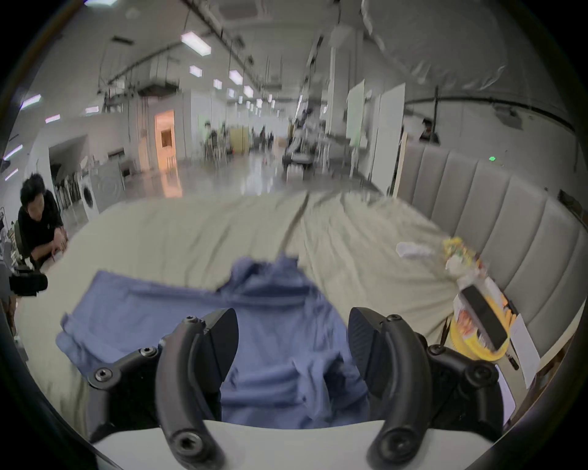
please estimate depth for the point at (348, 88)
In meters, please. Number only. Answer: 4.05
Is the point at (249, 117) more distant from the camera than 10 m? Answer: no
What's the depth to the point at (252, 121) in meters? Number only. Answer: 5.83
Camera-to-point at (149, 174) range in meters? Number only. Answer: 4.64
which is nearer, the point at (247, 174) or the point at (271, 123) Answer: point at (247, 174)
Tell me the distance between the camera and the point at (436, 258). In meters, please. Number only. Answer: 0.42
